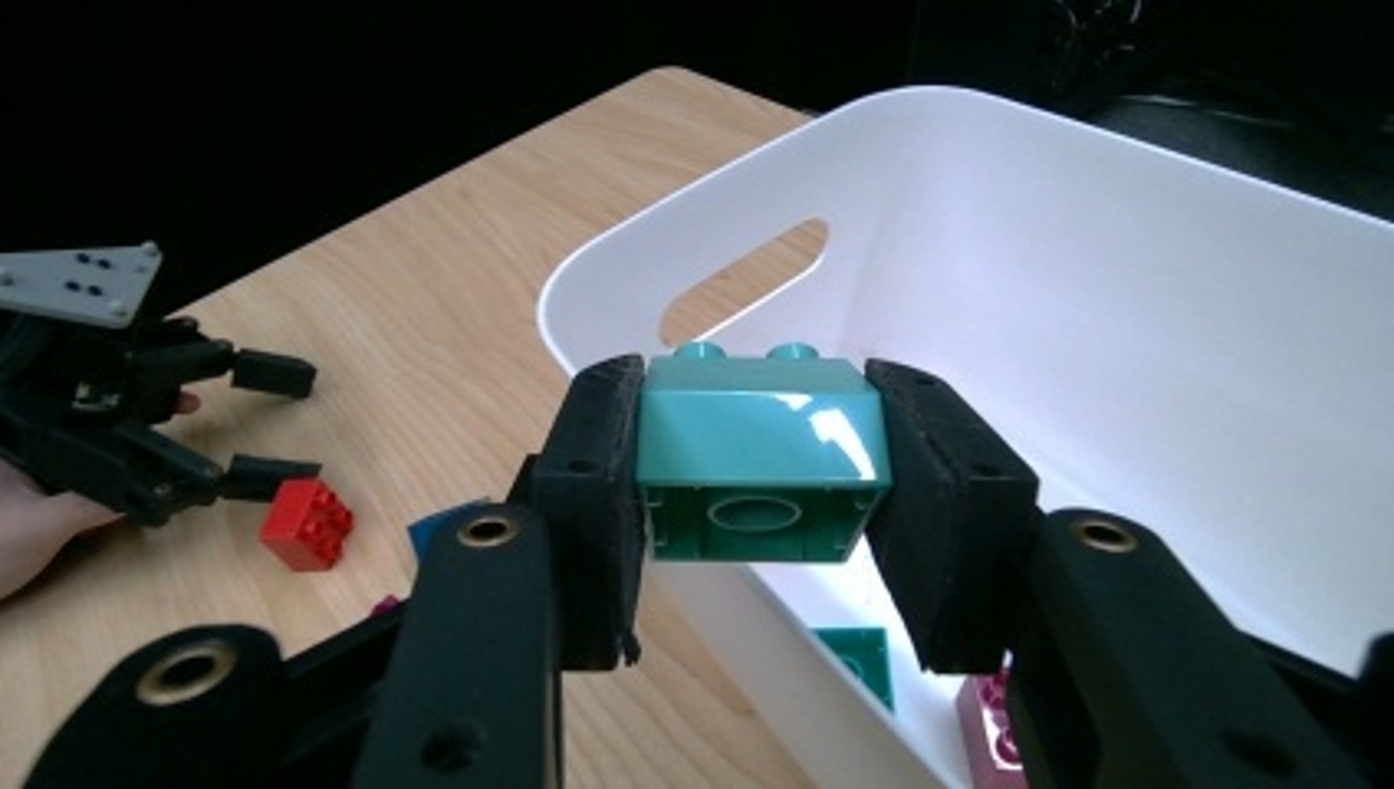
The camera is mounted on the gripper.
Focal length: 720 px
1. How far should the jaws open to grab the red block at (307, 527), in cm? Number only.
3.9
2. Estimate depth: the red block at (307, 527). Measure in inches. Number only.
12.5
